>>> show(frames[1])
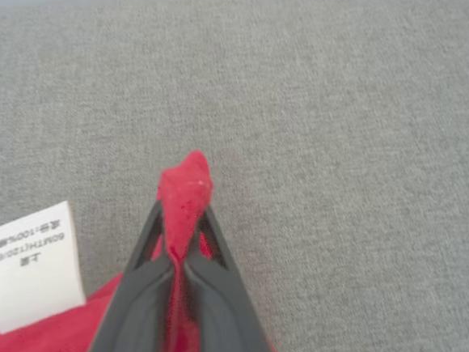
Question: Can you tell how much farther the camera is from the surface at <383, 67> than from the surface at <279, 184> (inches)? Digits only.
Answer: 1.5

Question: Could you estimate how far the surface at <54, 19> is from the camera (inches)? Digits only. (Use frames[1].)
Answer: 9.7

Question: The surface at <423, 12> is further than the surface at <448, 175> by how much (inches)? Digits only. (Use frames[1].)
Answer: 2.2

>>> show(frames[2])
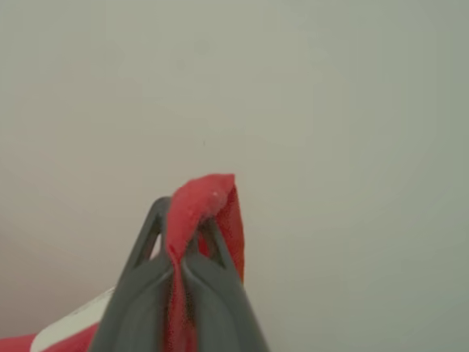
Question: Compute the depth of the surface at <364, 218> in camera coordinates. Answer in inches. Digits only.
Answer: 10.4

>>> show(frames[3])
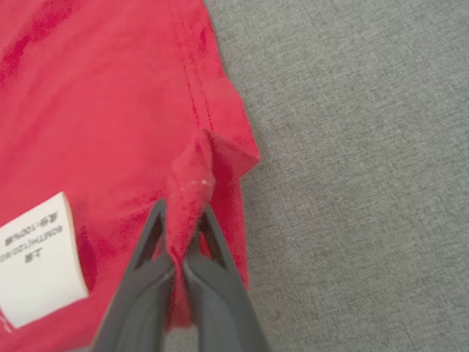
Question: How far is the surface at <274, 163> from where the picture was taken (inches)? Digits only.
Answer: 6.5

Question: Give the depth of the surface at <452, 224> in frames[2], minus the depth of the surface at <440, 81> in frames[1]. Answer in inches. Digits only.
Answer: 1.4

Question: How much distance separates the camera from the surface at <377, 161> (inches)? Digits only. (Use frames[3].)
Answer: 6.2

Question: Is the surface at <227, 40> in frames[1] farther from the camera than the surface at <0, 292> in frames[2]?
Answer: no

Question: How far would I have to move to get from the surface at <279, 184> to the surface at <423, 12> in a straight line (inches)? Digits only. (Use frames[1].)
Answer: 6.0

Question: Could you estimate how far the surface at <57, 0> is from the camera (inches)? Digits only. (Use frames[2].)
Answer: 8.9

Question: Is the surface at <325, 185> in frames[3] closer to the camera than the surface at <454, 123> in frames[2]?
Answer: yes

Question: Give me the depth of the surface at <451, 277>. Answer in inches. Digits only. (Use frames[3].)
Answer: 5.7

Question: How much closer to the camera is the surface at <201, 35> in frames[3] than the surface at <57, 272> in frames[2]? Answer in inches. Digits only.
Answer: 3.2

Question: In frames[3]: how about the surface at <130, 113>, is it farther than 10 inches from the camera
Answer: no

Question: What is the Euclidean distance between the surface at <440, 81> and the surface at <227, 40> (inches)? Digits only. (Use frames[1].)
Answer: 4.7

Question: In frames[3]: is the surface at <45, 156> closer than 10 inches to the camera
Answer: yes

